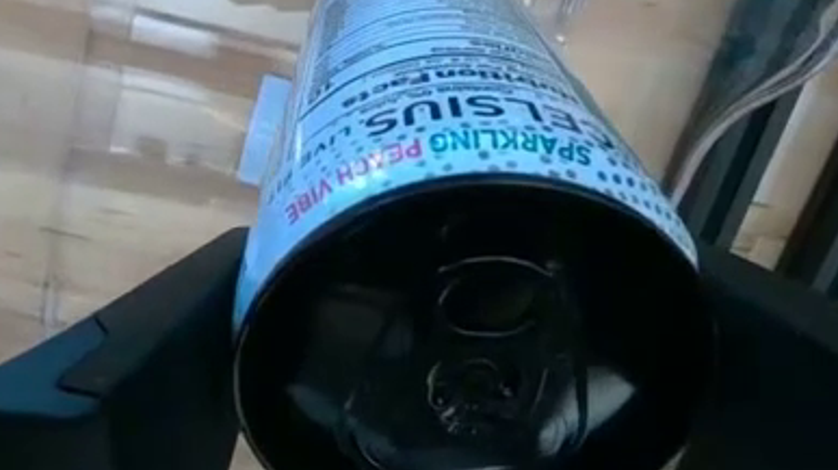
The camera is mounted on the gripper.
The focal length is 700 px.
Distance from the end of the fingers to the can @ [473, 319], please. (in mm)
The gap is 28 mm.

